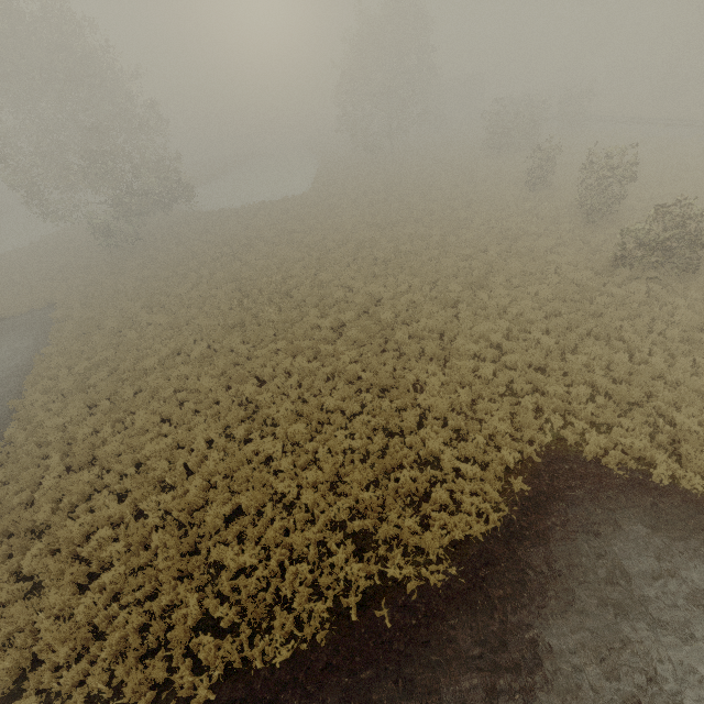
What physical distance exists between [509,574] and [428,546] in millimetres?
1823

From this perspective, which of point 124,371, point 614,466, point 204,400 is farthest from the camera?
point 124,371

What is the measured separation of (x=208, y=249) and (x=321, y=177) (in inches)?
732

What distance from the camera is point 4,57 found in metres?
24.1

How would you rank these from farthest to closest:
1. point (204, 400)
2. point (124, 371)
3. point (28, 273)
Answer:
point (28, 273)
point (124, 371)
point (204, 400)

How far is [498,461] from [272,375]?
914cm

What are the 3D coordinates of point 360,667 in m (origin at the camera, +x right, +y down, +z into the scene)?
(0.17, 6.37, 7.11)

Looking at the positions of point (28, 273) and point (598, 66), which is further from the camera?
point (598, 66)

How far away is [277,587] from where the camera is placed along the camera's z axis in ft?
27.8

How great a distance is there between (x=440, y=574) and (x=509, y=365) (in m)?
7.58

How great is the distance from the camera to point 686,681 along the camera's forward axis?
6.26m

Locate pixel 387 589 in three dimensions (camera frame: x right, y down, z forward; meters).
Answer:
(0.82, 5.42, 8.05)

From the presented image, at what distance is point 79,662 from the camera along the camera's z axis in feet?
26.3

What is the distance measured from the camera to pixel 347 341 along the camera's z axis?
49.3ft

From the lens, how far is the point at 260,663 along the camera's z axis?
7301 millimetres

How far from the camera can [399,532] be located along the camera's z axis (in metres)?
8.66

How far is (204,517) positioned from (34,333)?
21.3 meters

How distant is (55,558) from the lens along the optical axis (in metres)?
9.38

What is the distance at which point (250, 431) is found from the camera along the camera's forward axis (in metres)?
12.5

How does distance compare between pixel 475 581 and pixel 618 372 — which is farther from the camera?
pixel 618 372

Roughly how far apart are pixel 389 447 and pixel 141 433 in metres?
9.41

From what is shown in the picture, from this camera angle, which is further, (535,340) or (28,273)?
(28,273)
